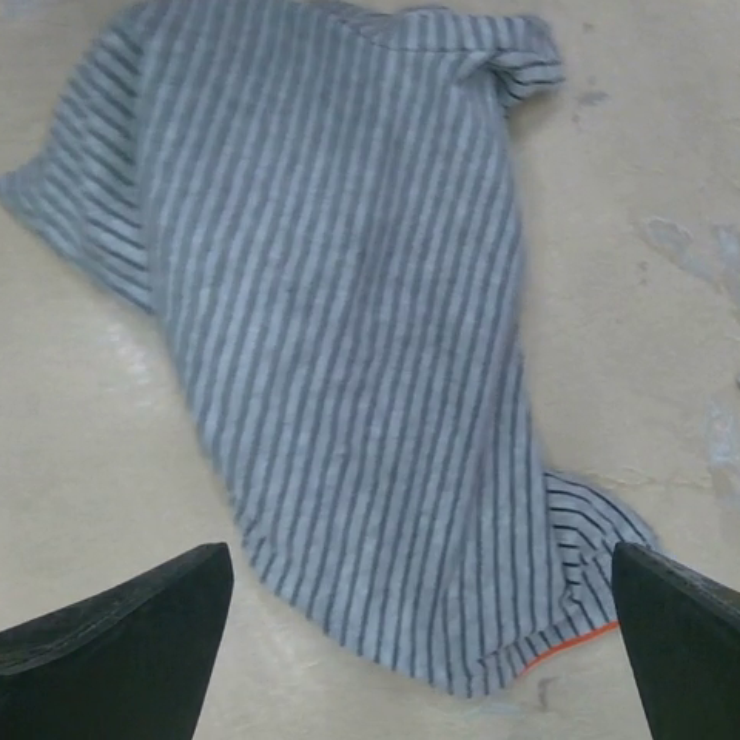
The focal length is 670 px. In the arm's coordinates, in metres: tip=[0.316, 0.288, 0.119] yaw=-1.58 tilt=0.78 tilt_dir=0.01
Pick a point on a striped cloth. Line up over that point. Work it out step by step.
Striped cloth: pixel (265, 181)
Spot straight below the gripper: (425, 497)
Error right in the image ≈ -0.051 m
Error up in the image ≈ 0.104 m
Image right, in the arm's axes = (cos(yaw), sin(yaw)) = (cos(-1.58), sin(-1.58)) = (-0.009, -1.000)
Image up, in the arm's axes = (-sin(yaw), cos(yaw)) = (1.000, -0.009)
Move = error right × image right + error up × image up = -0.051 × (-0.009, -1.000) + 0.104 × (1.000, -0.009) = (0.104, 0.050) m
Target = tip + move = (0.316, 0.288) + (0.104, 0.050) = (0.420, 0.338) m
Length of the move = √(0.104² + 0.050²) = 0.115 m
Lined up to begin with (within 0.02 m)? 0.115 ≥ 0.02, so no
